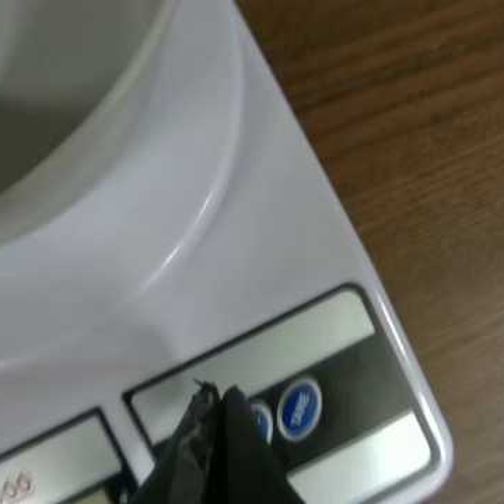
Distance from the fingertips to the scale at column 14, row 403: 5.5 cm.
